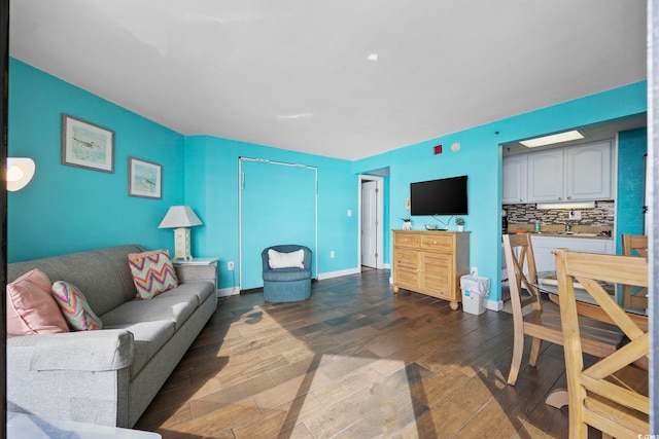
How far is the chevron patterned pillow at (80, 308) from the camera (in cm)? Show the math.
Edge pixels: (57, 280), (90, 330)
True span ≈ 34.2 cm
Apparent span = √((90 − 57)² + (330 − 280)²) = 60 px
Focal length ≈ 260 px
Depth = focal length × true span ÷ apparent span = 260 × 34.2 ÷ 60 = 148.2 cm
